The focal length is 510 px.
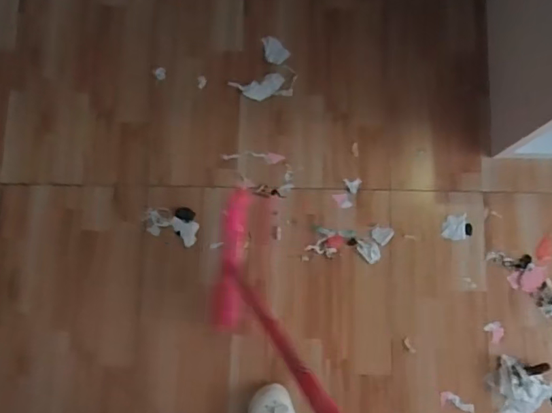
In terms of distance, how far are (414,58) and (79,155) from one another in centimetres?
86.5

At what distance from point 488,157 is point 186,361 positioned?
86.2cm

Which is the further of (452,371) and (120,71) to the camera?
(120,71)

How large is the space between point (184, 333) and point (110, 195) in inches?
14.91

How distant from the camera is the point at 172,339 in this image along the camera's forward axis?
1.194m

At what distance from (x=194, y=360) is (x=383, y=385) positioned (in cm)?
43.6

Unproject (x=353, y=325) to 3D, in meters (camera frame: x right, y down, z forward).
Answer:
(0.181, 0.278, 1.187)

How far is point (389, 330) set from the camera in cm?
118.0

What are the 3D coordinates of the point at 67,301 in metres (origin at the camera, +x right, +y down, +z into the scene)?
(-0.491, 0.225, 1.202)

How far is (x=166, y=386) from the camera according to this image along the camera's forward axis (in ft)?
3.863

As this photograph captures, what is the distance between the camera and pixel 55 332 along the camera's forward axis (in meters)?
1.190

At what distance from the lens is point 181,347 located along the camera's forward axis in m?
1.190

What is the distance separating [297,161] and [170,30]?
47.5 centimetres

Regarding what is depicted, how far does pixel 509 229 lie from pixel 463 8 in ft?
1.895

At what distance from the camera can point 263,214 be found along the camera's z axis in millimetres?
1222

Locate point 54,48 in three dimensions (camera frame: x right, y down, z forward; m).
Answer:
(-0.563, -0.402, 1.297)

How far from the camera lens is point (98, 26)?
130.6 cm

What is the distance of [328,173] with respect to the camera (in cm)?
122.8

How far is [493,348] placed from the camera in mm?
1172

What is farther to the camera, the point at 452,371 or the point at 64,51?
the point at 64,51
